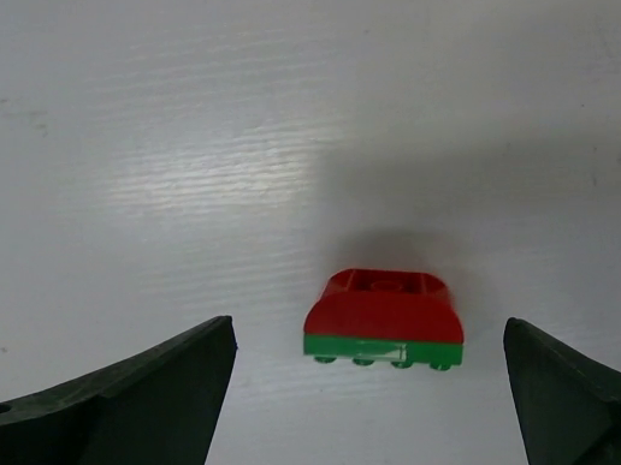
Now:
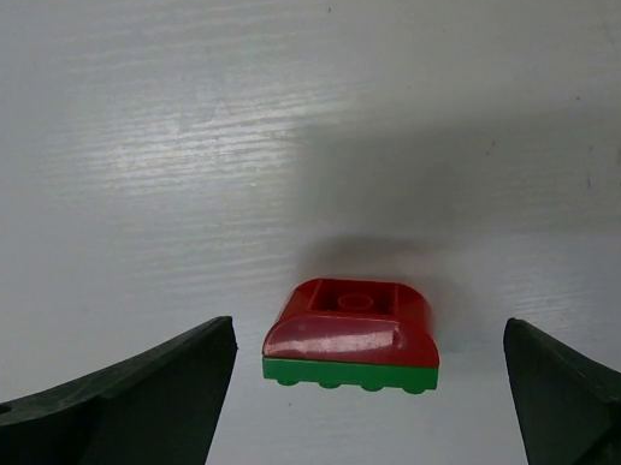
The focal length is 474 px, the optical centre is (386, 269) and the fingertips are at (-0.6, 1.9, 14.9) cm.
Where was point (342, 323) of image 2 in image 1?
[376, 303]
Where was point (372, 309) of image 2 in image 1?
[402, 291]
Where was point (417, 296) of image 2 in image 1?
[441, 283]
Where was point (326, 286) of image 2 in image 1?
[359, 274]
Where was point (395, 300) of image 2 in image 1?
[422, 285]
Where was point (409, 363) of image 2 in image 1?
[437, 339]
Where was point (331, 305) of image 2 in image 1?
[366, 288]
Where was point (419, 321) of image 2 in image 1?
[445, 301]
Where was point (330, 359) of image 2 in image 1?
[365, 336]
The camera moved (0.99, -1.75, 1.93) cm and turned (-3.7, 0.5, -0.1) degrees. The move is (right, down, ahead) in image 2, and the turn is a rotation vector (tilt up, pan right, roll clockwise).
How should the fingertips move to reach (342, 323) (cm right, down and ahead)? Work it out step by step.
Match in image 1: (376, 303)
Lens distortion: small
Without the rotation = (376, 303) rotated by (3.7, -0.5, 0.1) degrees = (372, 272)
Shift in y = 272 - 323 = -51 px
Pixels from centre = 272 - 269 = 3 px
Depth = (focal length * move down - pixels from centre * move ahead) / shift = (474 * (-1.75) - 3 * 1.93) / (-51) = (-829.5 - 5.79) / (-51) = -835.29 / (-51) = 16.4 cm
Right of the camera = (x - centre x) * depth / focal length = (342 - 386) * 16.4 / 474 = -1.5 cm
Down from the camera = (y - centre y) * depth / focal length = (323 - 269) * 16.4 / 474 = 1.9 cm
From the fingertips = (right, down, depth) - fingertips = (-1.5, 1.9, 16.4) - (-0.6, 1.9, 14.9) = (-0.9, 0.0, 1.5) cm
Between the fingers? maybe
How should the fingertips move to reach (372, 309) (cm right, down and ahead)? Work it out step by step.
Match in image 1: (402, 291)
Lens distortion: small
Without the rotation = (402, 291) rotated by (3.7, -0.5, 0.1) degrees = (398, 260)
Shift in y = 260 - 309 = -49 px
Pixels from centre = 260 - 269 = -9 px
Depth = (focal length * move down - pixels from centre * move ahead) / shift = (474 * (-1.75) - (-9) * 1.93) / (-49) = (-829.5 - (-17.37)) / (-49) = -812.13 / (-49) = 16.6 cm
Right of the camera = (x - centre x) * depth / focal length = (372 - 386) * 16.6 / 474 = -0.5 cm
Down from the camera = (y - centre y) * depth / focal length = (309 - 269) * 16.6 / 474 = 1.4 cm
From the fingertips = (right, down, depth) - fingertips = (-0.5, 1.4, 16.6) - (-0.6, 1.9, 14.9) = (0.1, -0.5, 1.7) cm
Between the fingers? maybe
